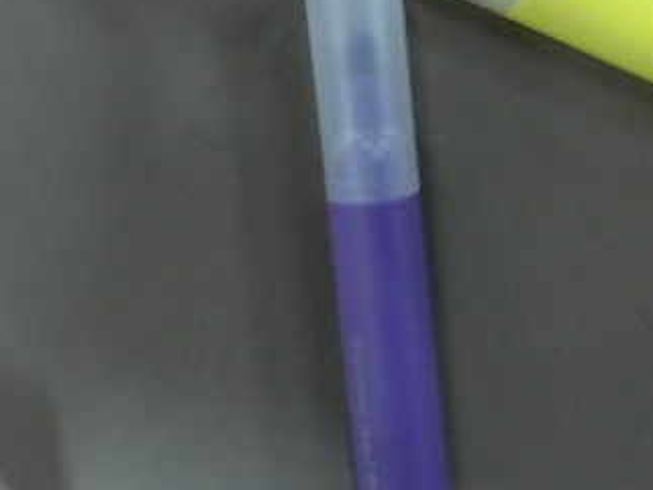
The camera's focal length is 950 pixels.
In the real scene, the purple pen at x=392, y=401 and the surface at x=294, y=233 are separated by 3.3 centimeters, point to point.
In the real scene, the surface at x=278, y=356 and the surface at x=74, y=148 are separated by 5.0 centimeters, point to point.
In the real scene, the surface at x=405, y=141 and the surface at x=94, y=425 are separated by 7.3 centimeters, point to point.
